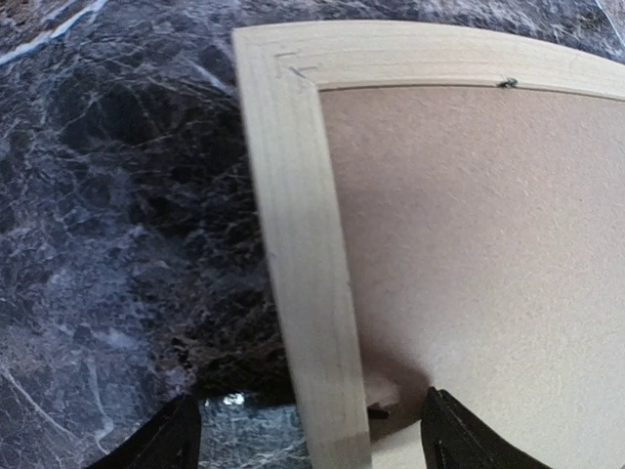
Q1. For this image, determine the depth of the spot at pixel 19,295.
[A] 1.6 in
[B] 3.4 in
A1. [B] 3.4 in

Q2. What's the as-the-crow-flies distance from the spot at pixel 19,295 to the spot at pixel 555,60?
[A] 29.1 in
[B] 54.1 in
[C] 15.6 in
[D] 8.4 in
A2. [D] 8.4 in

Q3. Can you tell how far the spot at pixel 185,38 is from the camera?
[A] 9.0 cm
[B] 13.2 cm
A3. [A] 9.0 cm

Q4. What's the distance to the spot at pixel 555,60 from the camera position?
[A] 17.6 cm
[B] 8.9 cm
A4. [B] 8.9 cm

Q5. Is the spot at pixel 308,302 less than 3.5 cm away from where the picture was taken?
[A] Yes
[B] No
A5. [B] No

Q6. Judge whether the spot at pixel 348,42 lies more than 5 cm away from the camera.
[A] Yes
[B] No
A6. [A] Yes

